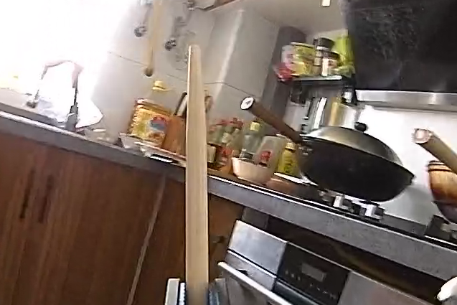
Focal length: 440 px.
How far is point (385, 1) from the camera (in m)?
1.193
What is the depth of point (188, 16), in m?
1.965
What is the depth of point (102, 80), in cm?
186.7
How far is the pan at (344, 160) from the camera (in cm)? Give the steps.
True size ≈ 15.0 cm
Edges: (315, 183), (331, 126)
Apparent size = √((331 - 315)² + (183 - 126)²) = 59 px
Distance = focal length × true size / apparent size = 440 × 15.0 / 59 = 111.9 cm
